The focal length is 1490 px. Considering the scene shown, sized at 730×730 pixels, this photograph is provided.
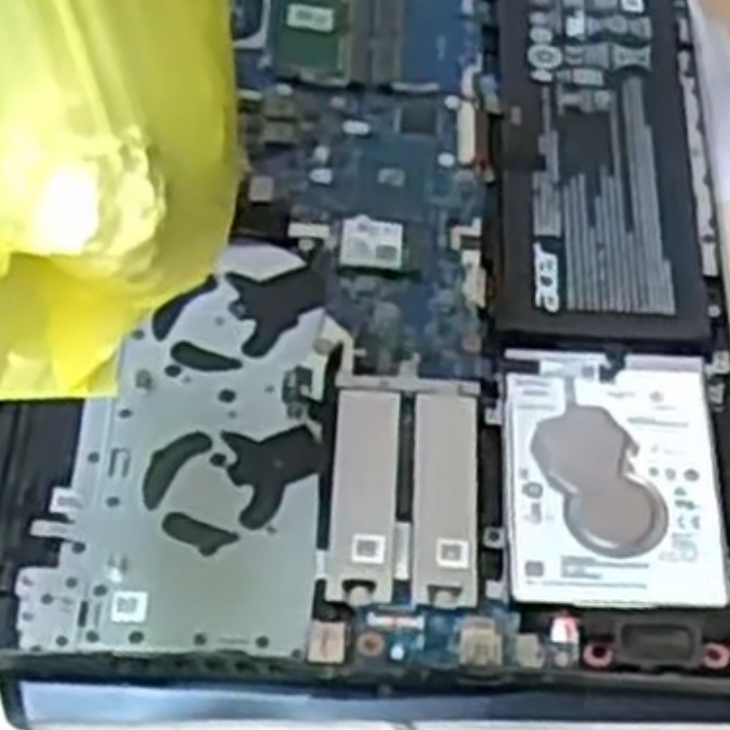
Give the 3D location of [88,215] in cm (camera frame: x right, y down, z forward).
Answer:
(-4.7, -2.5, 26.1)

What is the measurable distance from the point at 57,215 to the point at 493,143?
1.120 ft

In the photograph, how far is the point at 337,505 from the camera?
0.474 m

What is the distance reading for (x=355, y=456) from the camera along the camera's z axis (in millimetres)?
486

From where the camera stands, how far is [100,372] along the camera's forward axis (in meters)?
0.307

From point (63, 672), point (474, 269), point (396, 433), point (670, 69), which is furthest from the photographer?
point (670, 69)

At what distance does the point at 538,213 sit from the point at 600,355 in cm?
7.0

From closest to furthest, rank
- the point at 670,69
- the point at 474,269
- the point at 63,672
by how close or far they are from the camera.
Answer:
the point at 63,672
the point at 474,269
the point at 670,69

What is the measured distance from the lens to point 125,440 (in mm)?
496

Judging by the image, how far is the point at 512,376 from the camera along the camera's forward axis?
50.8cm

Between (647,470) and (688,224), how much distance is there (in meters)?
0.117

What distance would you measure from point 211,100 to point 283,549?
20.7cm

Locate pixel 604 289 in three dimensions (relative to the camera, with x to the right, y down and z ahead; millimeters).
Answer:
(85, -27, 531)

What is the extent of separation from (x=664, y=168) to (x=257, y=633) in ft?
0.812

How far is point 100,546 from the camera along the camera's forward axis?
1.550 feet

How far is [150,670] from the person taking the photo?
440mm

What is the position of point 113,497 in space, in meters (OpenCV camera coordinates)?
(-0.081, 0.043, 0.484)

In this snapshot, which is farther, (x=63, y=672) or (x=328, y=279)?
(x=328, y=279)

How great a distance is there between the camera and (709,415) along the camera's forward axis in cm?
49.9

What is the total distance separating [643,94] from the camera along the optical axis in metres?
0.597

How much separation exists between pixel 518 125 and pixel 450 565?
199mm

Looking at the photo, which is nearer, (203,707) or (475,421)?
(203,707)
